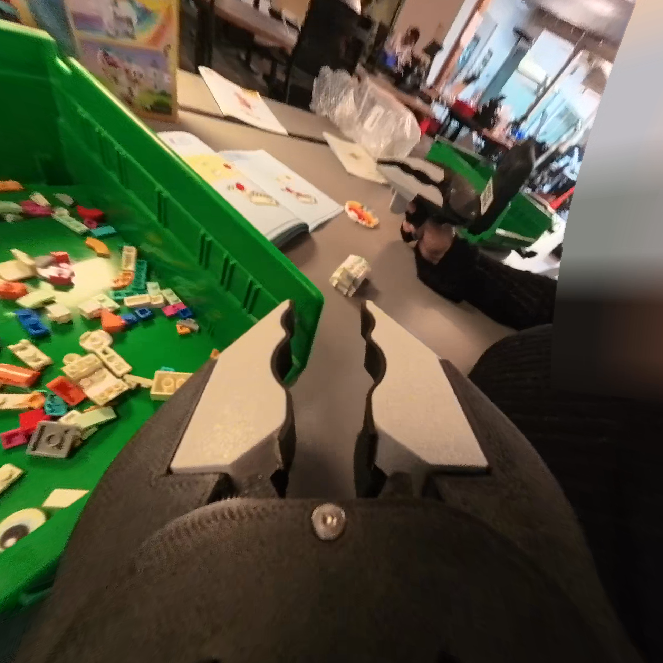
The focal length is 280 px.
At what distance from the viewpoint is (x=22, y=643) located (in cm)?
11.0

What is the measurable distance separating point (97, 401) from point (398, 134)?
737mm

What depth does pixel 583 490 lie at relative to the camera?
157 mm

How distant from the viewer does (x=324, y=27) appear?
1.65 meters

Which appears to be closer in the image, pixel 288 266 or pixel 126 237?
pixel 288 266

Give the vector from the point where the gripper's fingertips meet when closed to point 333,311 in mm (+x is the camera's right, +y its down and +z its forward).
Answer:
(2, -7, 152)

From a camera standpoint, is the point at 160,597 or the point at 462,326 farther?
the point at 462,326

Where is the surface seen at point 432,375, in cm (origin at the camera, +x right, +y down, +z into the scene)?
(3.2, 1.4, 8.8)

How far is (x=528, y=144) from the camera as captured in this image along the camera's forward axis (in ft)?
1.08

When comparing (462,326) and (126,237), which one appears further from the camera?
(462,326)

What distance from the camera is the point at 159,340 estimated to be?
20.3 centimetres

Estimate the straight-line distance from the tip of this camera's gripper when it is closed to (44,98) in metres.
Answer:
0.27

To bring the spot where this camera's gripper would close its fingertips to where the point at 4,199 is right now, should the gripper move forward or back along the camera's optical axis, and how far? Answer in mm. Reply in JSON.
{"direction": "forward", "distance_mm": 64}

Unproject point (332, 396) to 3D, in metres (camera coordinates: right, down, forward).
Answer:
(0.000, 0.056, 0.238)

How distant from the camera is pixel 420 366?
0.301ft

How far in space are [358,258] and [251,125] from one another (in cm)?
38.3

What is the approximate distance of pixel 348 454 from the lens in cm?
21.4

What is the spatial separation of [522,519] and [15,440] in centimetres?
21.6

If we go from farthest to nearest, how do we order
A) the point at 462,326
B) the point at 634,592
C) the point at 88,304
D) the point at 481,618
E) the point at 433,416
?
1. the point at 462,326
2. the point at 88,304
3. the point at 634,592
4. the point at 433,416
5. the point at 481,618

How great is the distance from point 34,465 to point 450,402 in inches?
7.79

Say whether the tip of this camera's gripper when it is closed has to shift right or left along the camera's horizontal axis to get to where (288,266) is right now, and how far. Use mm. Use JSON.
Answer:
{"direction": "left", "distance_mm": 24}

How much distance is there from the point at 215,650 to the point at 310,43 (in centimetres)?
244.5

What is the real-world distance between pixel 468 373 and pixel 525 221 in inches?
23.09

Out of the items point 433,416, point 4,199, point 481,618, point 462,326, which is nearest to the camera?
point 481,618

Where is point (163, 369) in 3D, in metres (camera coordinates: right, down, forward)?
(-0.115, 0.026, 0.191)

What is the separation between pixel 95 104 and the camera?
0.19 m

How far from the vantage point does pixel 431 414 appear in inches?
2.96
